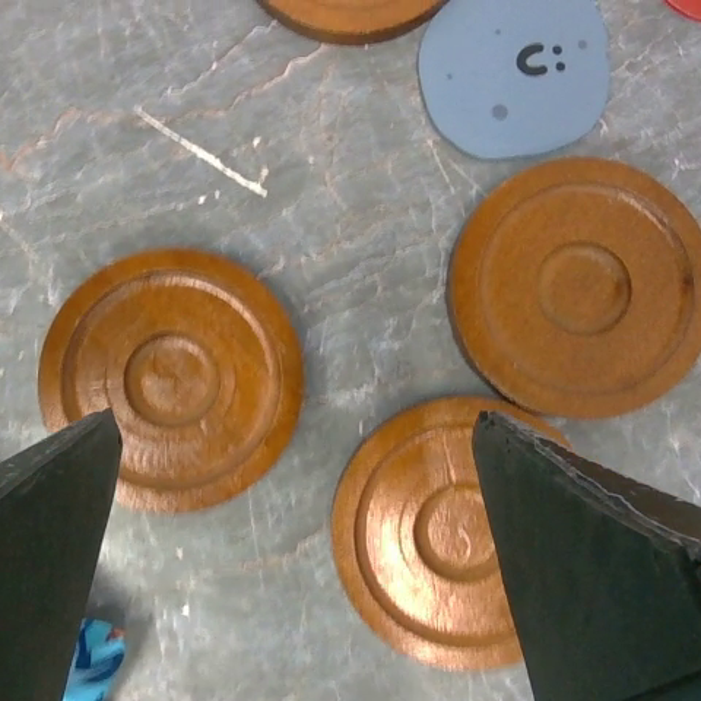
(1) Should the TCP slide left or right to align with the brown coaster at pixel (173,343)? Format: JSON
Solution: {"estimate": "left"}
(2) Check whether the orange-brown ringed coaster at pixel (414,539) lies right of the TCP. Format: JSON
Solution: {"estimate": true}
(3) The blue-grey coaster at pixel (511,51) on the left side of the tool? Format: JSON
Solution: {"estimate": false}
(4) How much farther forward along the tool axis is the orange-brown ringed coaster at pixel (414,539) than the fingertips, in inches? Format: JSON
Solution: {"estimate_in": 0.8}
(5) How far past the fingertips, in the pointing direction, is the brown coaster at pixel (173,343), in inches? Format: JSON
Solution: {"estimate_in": 3.4}
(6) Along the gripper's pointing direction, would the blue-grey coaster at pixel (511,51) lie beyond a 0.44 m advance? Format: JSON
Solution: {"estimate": false}
